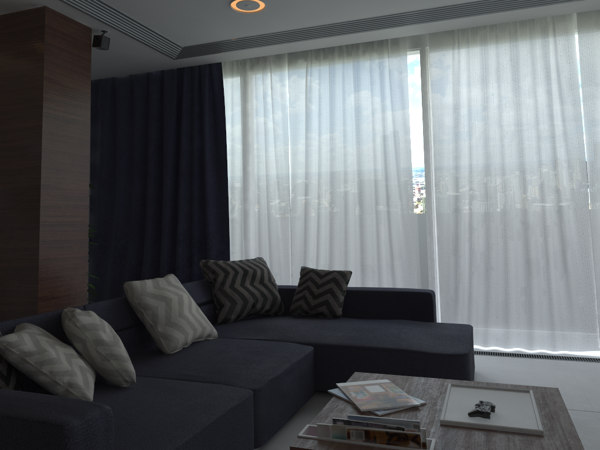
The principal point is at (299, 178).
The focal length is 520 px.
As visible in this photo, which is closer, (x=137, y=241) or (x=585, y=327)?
(x=585, y=327)

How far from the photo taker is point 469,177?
415 centimetres

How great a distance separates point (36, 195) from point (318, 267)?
7.61 feet

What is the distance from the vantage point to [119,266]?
5.21m

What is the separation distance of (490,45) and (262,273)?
2.59m

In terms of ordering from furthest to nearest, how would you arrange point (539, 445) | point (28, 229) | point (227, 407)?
point (28, 229) > point (227, 407) > point (539, 445)

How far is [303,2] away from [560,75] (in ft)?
6.75

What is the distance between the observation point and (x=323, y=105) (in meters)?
4.70

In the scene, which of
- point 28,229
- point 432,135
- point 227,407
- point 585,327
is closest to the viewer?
point 227,407

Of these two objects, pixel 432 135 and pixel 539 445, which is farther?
pixel 432 135

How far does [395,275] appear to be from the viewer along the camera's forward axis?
431 centimetres

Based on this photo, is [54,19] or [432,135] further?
[432,135]

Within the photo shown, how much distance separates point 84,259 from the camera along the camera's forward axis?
3864 mm

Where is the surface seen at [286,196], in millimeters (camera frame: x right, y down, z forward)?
(-126, 163, 4738)

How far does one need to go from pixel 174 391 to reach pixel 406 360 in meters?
1.30

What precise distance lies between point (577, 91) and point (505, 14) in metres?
0.80

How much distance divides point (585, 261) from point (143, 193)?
13.0 ft

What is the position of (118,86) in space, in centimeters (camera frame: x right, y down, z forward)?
(-188, -96, 536)

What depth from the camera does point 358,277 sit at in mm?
4465

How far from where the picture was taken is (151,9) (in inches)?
147

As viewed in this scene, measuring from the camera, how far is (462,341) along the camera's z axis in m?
3.01

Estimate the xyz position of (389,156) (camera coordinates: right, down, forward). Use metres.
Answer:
(0.77, -0.19, 4.44)

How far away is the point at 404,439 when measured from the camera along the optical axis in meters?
1.48
